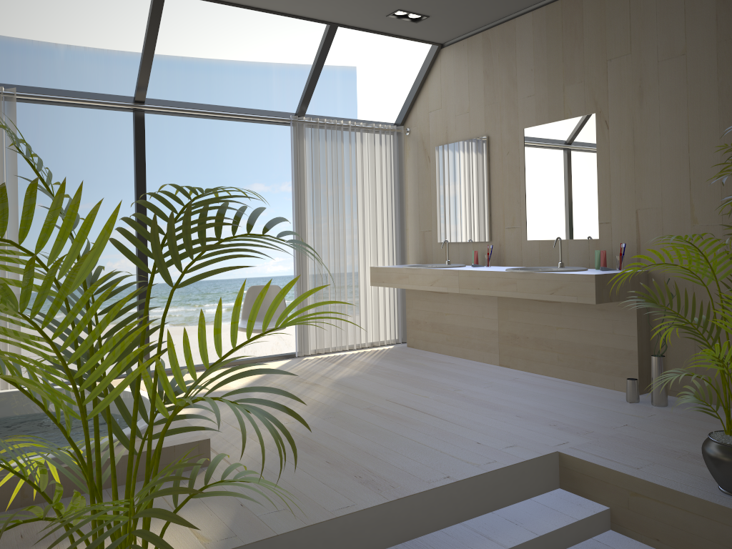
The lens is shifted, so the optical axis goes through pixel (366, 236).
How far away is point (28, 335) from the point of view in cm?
103

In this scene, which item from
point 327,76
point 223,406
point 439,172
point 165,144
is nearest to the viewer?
point 223,406

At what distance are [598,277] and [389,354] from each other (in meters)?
2.33

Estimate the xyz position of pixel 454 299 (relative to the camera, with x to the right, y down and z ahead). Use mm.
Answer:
(753, 540, 5394)

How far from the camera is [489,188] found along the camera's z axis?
17.1 feet

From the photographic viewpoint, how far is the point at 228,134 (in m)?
15.4

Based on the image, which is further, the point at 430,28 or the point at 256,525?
the point at 430,28

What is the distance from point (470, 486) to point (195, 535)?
1.12m

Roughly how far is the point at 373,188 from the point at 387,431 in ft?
9.71

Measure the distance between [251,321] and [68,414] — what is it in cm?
37

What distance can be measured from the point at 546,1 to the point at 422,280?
7.58 feet

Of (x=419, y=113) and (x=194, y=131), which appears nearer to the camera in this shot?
(x=419, y=113)

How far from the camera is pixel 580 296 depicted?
383 cm

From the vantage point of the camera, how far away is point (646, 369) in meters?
4.00

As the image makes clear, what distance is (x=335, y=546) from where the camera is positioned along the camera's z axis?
2.29 m

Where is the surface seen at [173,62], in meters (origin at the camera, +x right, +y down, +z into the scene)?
(-4.57, -4.13, 15.02)

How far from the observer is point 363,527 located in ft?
7.74

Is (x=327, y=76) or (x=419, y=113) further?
(x=327, y=76)

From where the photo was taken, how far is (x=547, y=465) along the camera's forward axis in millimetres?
2912

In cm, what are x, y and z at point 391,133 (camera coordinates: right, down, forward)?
(24, -99, 605)

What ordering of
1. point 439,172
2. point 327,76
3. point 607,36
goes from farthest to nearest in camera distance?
point 327,76
point 439,172
point 607,36

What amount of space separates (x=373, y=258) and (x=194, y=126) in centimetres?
1056

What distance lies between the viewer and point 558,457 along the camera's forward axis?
2.95 meters
